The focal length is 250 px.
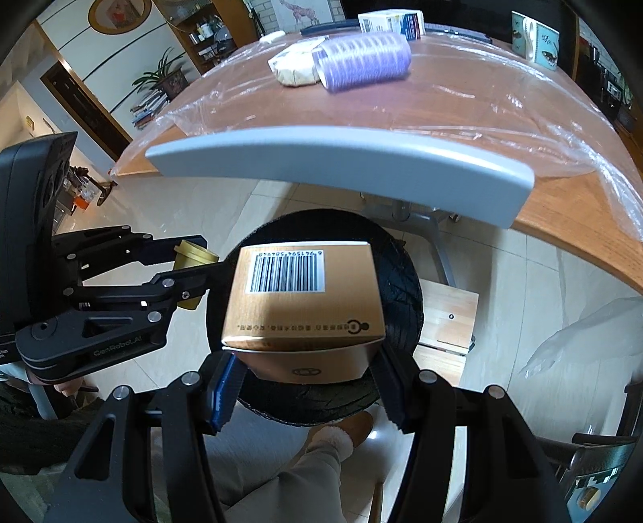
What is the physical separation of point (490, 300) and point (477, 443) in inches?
37.41

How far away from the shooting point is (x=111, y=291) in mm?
98

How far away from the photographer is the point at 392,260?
0.243m

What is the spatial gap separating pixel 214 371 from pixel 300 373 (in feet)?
0.131

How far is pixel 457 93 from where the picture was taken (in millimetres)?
125

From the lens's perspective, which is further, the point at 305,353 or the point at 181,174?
the point at 181,174

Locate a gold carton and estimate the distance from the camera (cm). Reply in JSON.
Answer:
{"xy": [302, 306], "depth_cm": 8.6}

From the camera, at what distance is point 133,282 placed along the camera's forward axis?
4.231 feet

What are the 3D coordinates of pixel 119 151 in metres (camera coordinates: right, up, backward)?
(-2.370, 1.489, -2.133)

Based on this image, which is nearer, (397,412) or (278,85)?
(397,412)

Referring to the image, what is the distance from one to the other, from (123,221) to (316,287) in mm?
2406

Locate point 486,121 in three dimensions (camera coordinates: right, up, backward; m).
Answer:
(0.114, 0.097, -0.107)

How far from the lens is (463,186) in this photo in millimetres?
91

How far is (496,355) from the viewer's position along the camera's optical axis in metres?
0.666

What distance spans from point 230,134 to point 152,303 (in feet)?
0.366

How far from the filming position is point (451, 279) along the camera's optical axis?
70.6cm

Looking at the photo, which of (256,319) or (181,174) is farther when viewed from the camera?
(181,174)

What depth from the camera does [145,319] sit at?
0.311 feet
